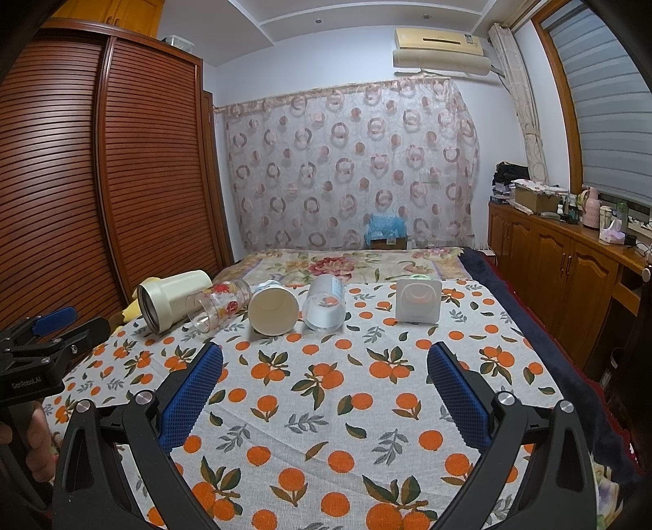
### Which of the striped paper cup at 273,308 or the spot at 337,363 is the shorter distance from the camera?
The closer one is the spot at 337,363.

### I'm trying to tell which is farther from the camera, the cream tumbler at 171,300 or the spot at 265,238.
The spot at 265,238 is deeper.

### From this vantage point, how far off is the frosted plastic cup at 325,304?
Roughly 33.4 centimeters from the viewpoint.

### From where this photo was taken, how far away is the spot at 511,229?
Approximately 152.2 centimeters.

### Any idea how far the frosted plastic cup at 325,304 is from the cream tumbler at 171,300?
25.6 centimeters or so.

